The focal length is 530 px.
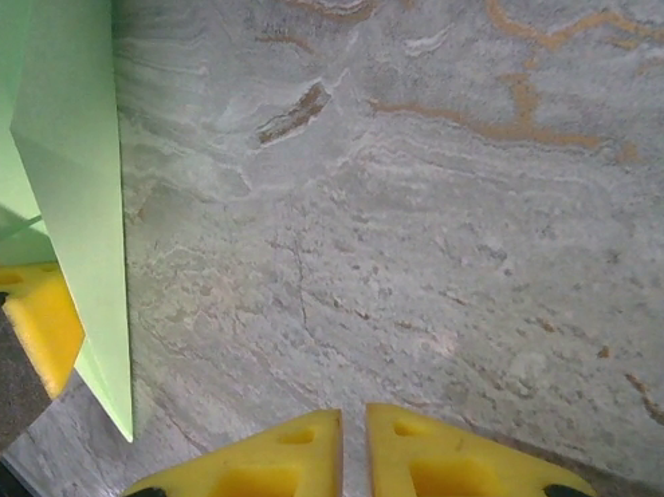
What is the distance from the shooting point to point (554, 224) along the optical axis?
0.08m

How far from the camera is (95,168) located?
163mm

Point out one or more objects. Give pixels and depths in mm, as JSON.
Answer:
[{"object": "plane", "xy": [66, 113], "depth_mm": 149}]

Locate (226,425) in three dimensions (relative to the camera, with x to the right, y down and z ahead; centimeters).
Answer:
(-3.2, 5.4, 16.1)

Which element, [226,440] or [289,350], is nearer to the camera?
[289,350]

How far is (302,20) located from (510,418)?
88mm

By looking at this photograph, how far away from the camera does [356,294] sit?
4.48 inches

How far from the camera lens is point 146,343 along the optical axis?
0.611 ft

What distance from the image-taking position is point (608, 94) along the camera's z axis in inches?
2.85

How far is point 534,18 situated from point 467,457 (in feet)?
0.21

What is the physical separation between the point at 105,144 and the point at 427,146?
114mm

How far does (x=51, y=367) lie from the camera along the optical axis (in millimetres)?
150

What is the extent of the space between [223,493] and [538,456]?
0.06 metres

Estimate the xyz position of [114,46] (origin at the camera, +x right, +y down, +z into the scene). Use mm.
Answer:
(-67, -63, 161)

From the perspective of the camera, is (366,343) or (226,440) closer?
(366,343)

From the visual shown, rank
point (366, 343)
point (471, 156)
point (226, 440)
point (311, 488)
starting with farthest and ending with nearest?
1. point (226, 440)
2. point (366, 343)
3. point (471, 156)
4. point (311, 488)

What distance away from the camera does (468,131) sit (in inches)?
3.47

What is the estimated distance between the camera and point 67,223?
6.14 inches
